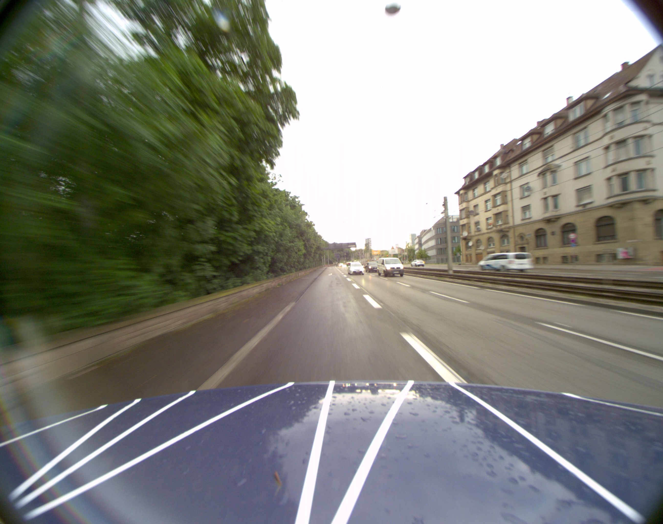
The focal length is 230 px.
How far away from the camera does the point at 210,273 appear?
32.0 feet

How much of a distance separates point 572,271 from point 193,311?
29795 mm

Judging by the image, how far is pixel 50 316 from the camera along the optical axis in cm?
345

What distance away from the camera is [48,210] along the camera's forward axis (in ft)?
11.4

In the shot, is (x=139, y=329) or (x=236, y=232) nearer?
(x=139, y=329)

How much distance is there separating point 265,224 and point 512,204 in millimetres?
39551

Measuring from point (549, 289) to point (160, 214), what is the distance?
15.4 m

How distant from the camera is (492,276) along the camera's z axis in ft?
60.5

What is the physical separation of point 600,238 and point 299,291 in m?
33.7

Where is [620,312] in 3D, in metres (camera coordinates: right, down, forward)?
(7.96, 1.32, 6.44)

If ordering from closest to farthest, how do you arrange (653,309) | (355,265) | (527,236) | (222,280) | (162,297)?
(162,297), (653,309), (222,280), (355,265), (527,236)

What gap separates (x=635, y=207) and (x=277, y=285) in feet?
109

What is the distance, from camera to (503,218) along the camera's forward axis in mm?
37411

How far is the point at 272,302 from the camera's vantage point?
9763 mm

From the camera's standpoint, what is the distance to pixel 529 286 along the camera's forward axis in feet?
39.6

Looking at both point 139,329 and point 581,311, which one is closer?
point 139,329

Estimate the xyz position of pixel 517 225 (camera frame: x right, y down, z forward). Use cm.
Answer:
(2796, -598, 3530)

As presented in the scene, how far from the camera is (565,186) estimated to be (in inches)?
1101

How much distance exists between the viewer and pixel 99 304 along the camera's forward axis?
163 inches

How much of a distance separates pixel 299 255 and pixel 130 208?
25372 mm

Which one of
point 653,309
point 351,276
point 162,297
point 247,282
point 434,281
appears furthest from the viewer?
point 351,276

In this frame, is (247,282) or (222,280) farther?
(247,282)

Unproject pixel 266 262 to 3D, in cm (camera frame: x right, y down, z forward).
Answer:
(-415, -14, 1466)
